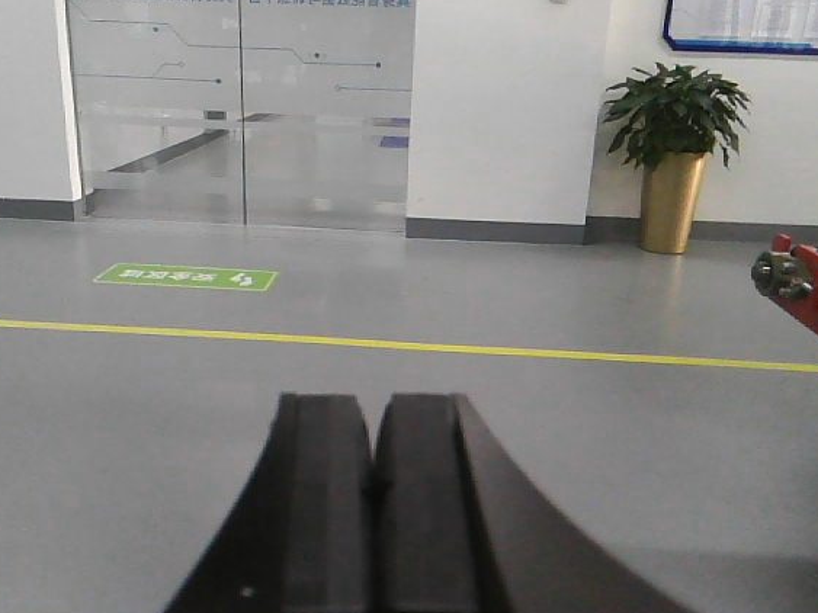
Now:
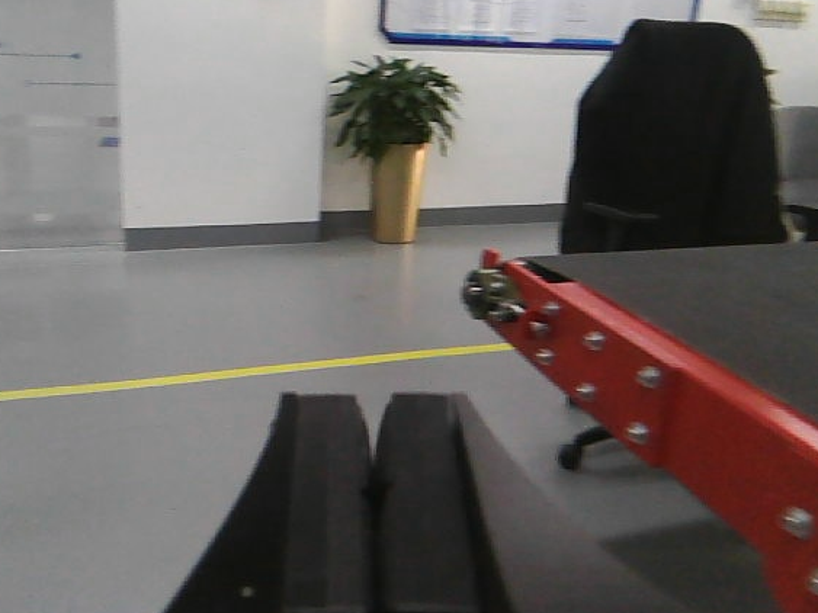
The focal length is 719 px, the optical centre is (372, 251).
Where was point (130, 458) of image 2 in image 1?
hidden
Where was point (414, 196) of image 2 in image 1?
[689, 207]
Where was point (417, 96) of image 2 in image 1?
[700, 104]
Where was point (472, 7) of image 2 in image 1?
[768, 13]
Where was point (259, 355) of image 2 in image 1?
[516, 337]
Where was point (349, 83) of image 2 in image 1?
[627, 90]
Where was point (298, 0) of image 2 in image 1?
[584, 10]
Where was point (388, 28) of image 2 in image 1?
[672, 35]
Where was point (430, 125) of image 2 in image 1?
[713, 134]
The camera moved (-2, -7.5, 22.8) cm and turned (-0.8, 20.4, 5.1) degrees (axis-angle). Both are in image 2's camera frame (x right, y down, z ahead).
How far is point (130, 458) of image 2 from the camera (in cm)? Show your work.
Match in image 1: hidden, so can't triangulate
Estimated depth ≈ 175.0 cm
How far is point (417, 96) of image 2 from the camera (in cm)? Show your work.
Match in image 1: (700, 104)
Lens distortion: small
Corrected for the turn = (700, 104) rotated by (0.8, -20.4, -5.1) degrees = (411, 91)
Parallax in x = 411 - 417 = -6 px, too small to triangulate
Estimated depth ≈ 344.3 cm
